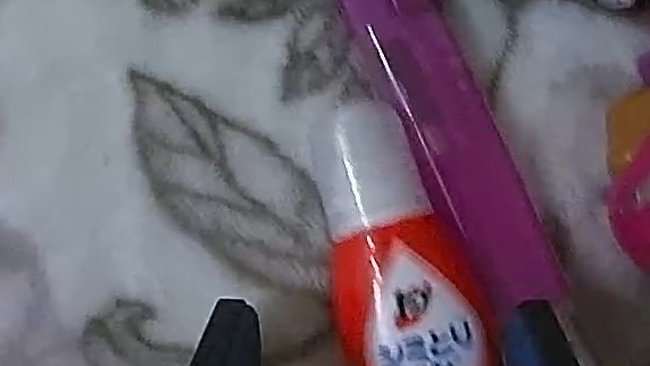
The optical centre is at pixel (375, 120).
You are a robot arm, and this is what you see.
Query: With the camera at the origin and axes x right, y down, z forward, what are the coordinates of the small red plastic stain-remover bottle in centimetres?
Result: (0.6, 3.2, 11.8)
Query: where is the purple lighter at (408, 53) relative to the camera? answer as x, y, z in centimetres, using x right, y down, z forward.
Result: (0.6, -1.7, 13.9)
